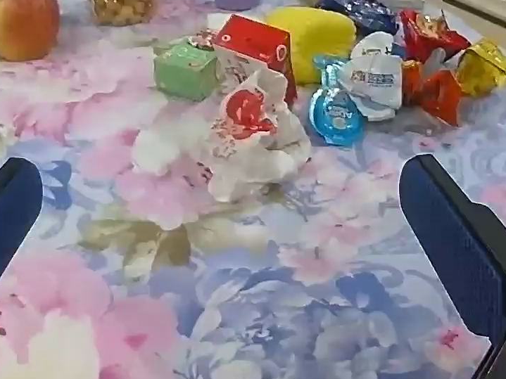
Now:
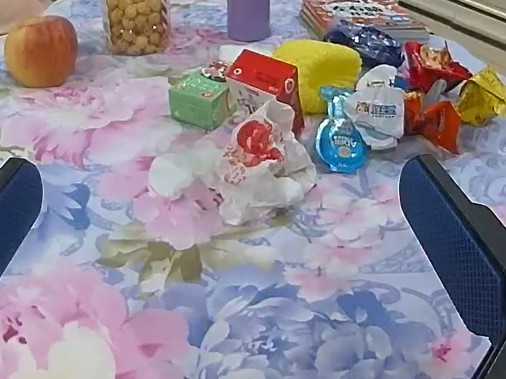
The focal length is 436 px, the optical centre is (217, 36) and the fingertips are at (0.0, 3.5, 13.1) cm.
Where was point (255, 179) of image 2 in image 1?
[246, 153]
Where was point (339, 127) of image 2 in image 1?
[333, 97]
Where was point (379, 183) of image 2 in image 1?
[377, 157]
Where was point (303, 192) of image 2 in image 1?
[297, 166]
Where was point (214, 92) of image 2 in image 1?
[201, 62]
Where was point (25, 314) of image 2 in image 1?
[4, 303]
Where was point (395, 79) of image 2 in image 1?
[392, 46]
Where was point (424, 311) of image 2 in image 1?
[429, 295]
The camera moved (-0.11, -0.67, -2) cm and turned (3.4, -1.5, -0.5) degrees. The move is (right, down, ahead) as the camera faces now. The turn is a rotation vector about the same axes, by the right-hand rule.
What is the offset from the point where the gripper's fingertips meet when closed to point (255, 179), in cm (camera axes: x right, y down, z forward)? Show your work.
Same point in image 1: (246, 153)
Lens distortion: small
Corrected for the turn = (246, 153) rotated by (-3.4, 1.5, 0.5) degrees = (257, 182)
Parallax in y = 182 − 179 = 3 px, too small to triangulate
Depth ≈ 27.5 cm
Right of the camera ≈ 2.6 cm
Down from the camera ≈ 9.4 cm
From the fingertips = (right, down, depth) − fingertips = (2.6, 9.4, 27.5) − (0.0, 3.5, 13.1) = (2.6, 5.9, 14.4) cm
Between the fingers? no
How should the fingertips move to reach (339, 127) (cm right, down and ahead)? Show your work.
Same point in image 1: (333, 97)
Lens distortion: small
Corrected for the turn = (333, 97) rotated by (-3.4, 1.5, 0.5) degrees = (346, 125)
Parallax in x = 346 − 339 = 7 px, too small to triangulate
Depth ≈ 36.0 cm
Right of the camera ≈ 10.6 cm
Down from the camera ≈ 7.9 cm
From the fingertips = (right, down, depth) − fingertips = (10.6, 7.9, 36.0) − (0.0, 3.5, 13.1) = (10.6, 4.4, 22.9) cm
Between the fingers? no
